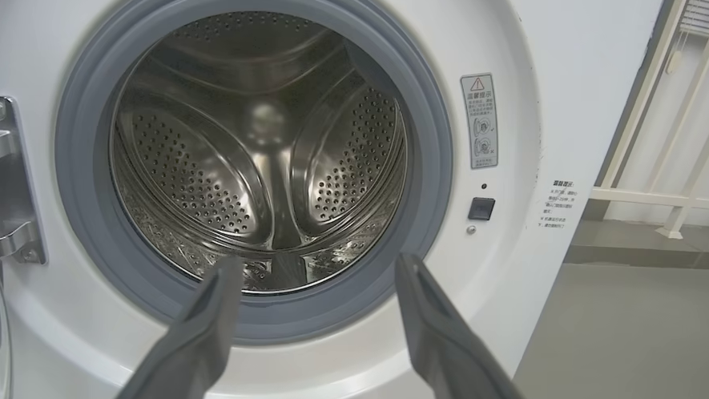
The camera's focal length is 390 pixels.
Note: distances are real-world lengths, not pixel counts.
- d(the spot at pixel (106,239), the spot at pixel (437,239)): 30 centimetres.
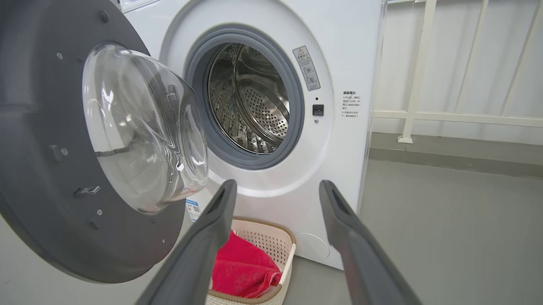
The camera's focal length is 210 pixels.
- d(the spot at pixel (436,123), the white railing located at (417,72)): 35 centimetres.
